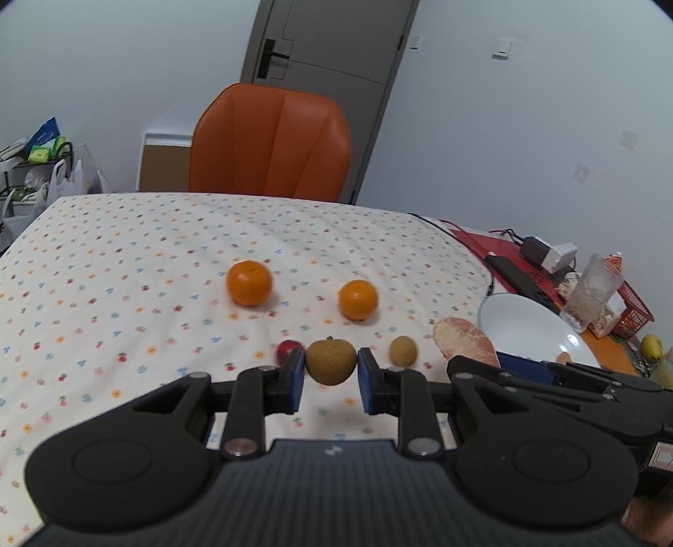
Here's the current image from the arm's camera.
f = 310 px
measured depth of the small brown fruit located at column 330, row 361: 14.6 centimeters
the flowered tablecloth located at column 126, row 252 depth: 29.6 centimeters
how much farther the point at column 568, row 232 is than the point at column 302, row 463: 68.5 centimeters
